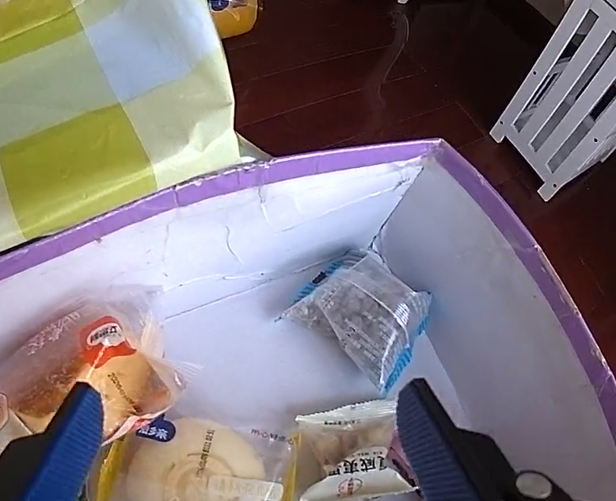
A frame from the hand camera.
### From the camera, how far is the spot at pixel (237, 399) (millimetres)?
~272 mm

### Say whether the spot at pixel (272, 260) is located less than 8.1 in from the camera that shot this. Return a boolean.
false

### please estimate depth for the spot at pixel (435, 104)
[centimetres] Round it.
~116 cm

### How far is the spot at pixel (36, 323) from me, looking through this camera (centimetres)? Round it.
~22 cm

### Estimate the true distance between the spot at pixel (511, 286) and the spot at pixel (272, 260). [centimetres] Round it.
~14 cm

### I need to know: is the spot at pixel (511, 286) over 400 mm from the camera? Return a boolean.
false

